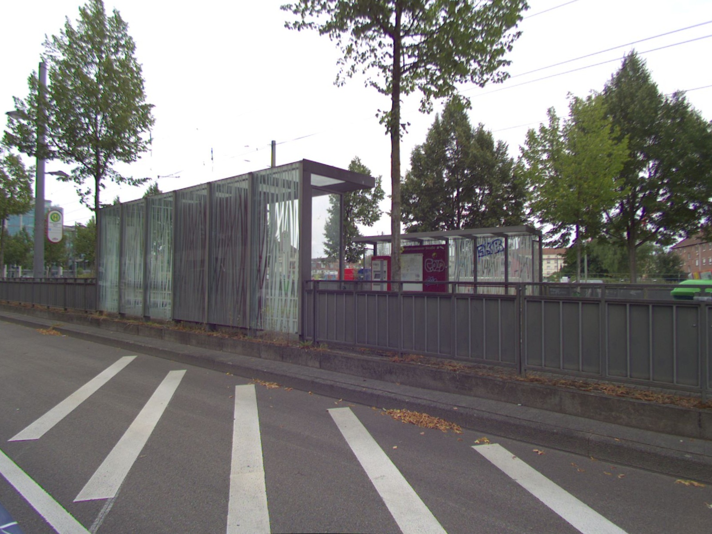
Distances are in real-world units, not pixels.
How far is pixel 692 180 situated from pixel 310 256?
76.3 feet

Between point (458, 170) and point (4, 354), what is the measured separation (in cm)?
2535

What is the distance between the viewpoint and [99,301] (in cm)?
1086

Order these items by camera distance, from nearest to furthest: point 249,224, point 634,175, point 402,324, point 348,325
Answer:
point 402,324 → point 348,325 → point 249,224 → point 634,175

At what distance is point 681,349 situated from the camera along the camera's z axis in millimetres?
3831

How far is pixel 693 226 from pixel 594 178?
41.8 ft

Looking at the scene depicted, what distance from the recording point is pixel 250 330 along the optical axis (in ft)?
23.5

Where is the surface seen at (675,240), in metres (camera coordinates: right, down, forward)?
(16.11, -1.32, 23.75)

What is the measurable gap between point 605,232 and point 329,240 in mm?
19003

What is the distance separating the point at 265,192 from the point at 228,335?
2444 millimetres

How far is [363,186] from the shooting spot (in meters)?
8.07

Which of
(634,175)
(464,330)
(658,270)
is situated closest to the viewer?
(464,330)

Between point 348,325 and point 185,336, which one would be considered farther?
point 185,336

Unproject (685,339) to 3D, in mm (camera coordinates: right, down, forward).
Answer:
(2698, 576, 3855)

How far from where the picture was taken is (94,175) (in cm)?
1208

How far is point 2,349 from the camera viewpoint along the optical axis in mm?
8433

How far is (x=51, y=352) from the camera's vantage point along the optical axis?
806 centimetres

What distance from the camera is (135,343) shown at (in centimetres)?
830

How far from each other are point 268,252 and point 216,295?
5.01 ft

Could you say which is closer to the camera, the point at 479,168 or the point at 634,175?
the point at 634,175

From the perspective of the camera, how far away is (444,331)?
16.7ft

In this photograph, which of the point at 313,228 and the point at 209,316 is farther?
the point at 209,316

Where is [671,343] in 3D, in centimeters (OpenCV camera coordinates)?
(263, 62, 391)
